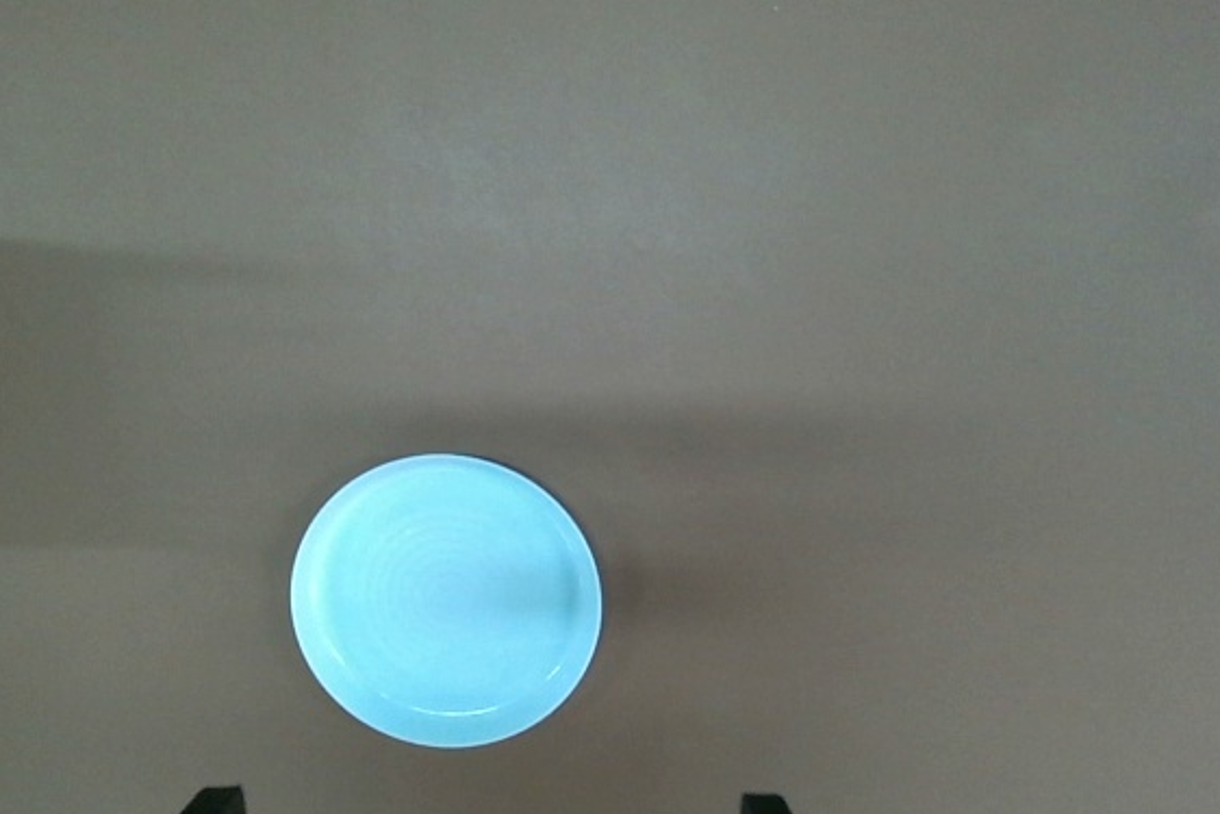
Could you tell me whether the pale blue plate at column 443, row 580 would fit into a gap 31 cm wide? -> yes
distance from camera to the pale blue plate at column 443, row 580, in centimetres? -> 51.3 cm
